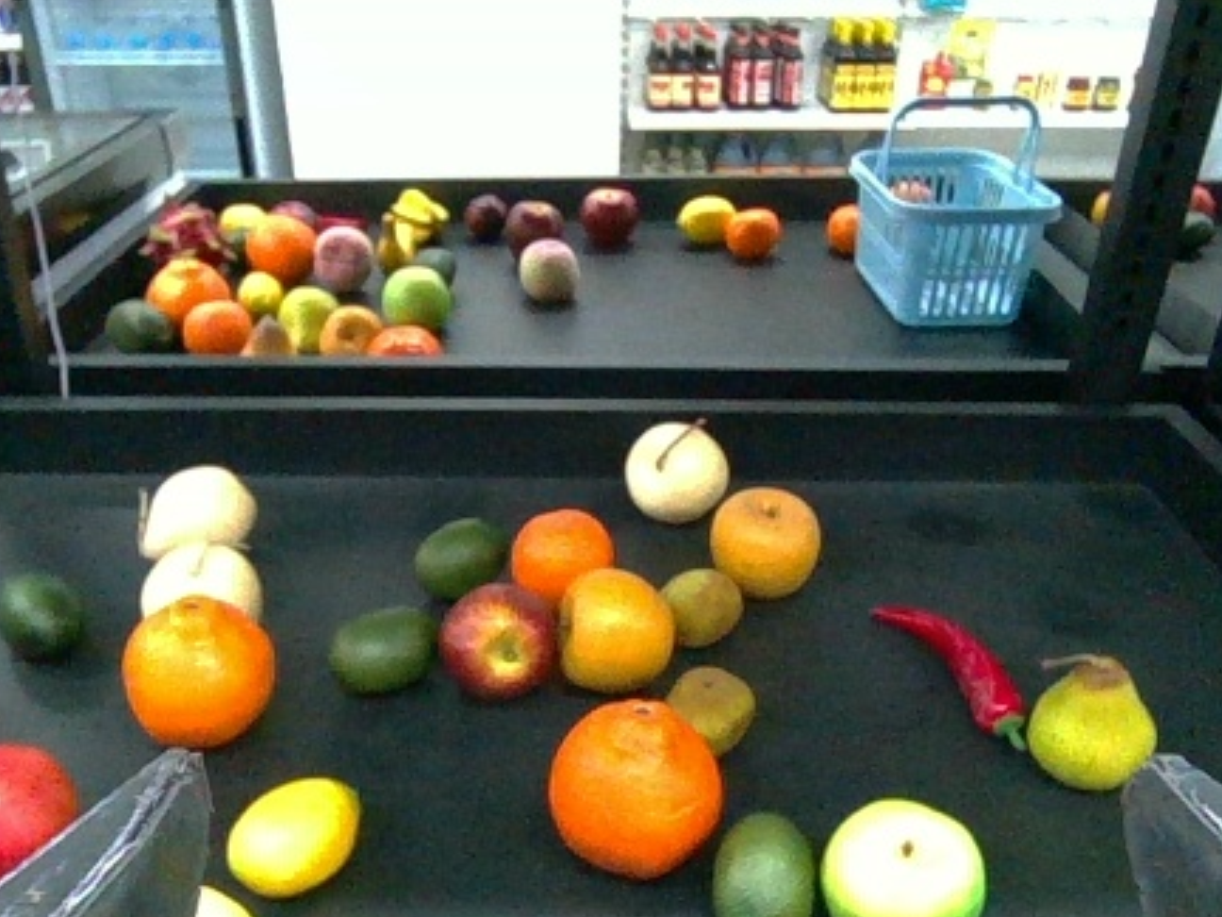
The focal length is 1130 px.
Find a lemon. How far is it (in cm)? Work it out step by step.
Position in the image: (292, 836)
Opposite edges: (245, 887), (347, 785)
Size in the image = sqrt((347 - 245)**2 + (887 - 785)**2) = 144 px
Physical size ~ 7.8 cm
Depth = focal length * physical size / size in the image = 1130 * 7.8 / 144 = 61.2 cm
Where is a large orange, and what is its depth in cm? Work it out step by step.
Position in the image: (632, 788)
Opposite edges: (571, 727), (697, 853)
Size in the image = sqrt((697 - 571)**2 + (853 - 727)**2) = 178 px
Physical size ~ 10.0 cm
Depth = focal length * physical size / size in the image = 1130 * 10.0 / 178 = 63.5 cm
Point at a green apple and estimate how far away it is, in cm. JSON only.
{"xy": [903, 884], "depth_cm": 58.0}
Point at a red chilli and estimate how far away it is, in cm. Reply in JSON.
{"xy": [960, 666], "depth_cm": 78.5}
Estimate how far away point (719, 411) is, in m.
1.05
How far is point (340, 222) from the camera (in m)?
1.84
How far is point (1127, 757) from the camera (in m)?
0.69
